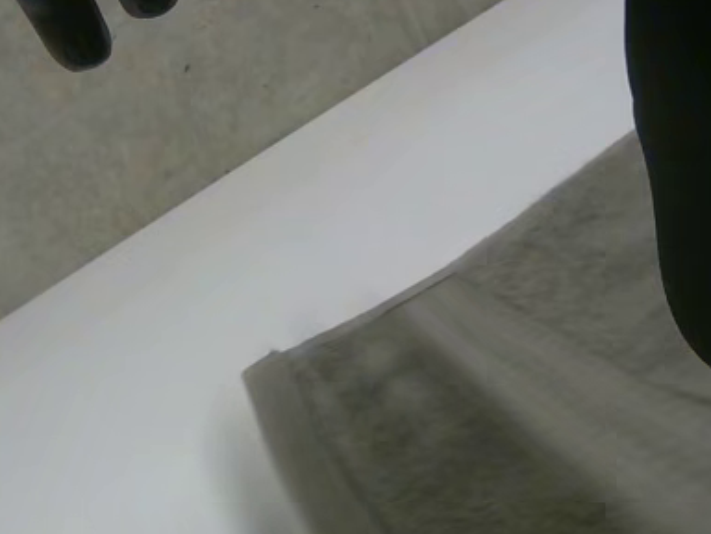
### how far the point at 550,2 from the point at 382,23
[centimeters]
15.6 cm

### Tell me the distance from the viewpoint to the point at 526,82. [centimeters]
It's about 52.6 cm away.

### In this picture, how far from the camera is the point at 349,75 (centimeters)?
69.1 cm.

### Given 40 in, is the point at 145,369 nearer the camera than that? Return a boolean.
true

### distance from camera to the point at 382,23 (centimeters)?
About 68.4 cm.

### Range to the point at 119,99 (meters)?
Estimated at 0.633 m.

